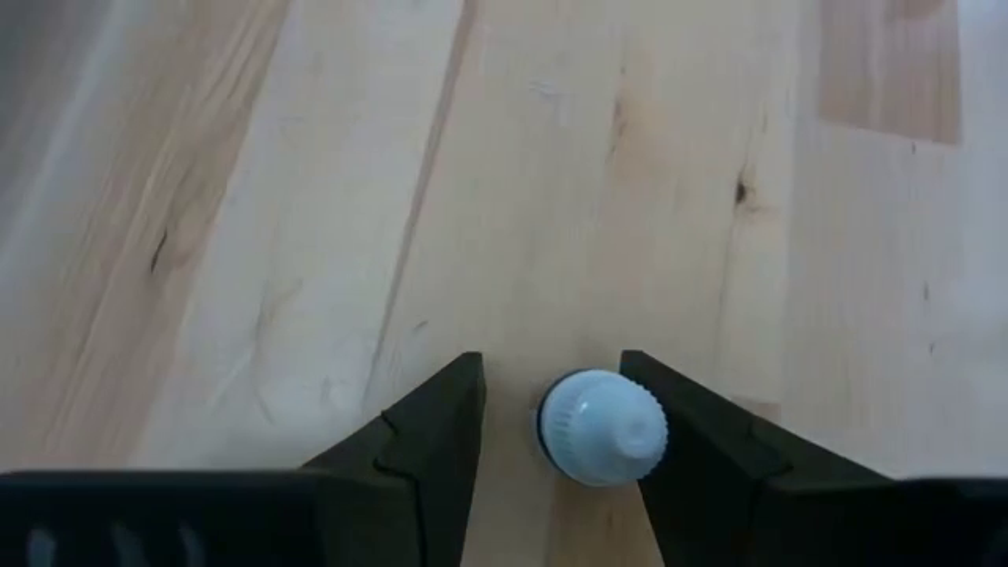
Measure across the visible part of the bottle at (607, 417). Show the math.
Physical span ≈ 1.8 cm
Endpoints: (576, 479), (627, 379)
Span in pixels = sqrt((627 - 576)^2 + (479 - 379)^2) = 112 px
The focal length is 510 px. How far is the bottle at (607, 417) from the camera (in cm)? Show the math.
Distance from the camera = focal length * physical span / span in pixels = 510 * 1.8 / 112 = 8.2 cm
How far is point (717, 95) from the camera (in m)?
0.118
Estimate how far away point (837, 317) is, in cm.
10.9
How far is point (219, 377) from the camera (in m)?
0.104
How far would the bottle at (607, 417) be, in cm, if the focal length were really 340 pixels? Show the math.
Distance from the camera = focal length * physical span / span in pixels = 340 * 1.8 / 112 = 5.5 cm
